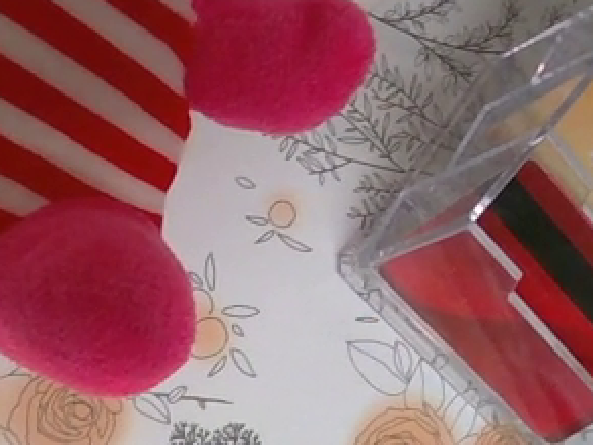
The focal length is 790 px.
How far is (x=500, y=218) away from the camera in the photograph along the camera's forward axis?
221 millimetres

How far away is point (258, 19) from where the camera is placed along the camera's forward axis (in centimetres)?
15.3

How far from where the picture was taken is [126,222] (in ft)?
0.464

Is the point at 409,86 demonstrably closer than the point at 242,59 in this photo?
No

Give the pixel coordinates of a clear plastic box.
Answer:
(522, 92)

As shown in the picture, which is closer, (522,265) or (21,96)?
(21,96)

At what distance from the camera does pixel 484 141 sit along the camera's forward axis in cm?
24.4

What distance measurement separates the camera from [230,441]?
220 mm

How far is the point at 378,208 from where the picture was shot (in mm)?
248

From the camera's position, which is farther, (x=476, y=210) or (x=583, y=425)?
(x=583, y=425)

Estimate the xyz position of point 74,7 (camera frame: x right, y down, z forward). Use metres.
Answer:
(-0.040, -0.038, 0.141)

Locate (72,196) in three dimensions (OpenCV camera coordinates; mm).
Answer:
(-42, -5, 148)

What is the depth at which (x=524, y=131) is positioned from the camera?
226 millimetres

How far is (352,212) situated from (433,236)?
3.2 cm

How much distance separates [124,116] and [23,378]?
83mm

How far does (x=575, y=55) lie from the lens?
0.237 m

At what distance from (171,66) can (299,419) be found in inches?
4.70

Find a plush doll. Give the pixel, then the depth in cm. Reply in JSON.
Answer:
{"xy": [15, 51], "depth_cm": 13.9}

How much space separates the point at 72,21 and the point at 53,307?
5.1cm
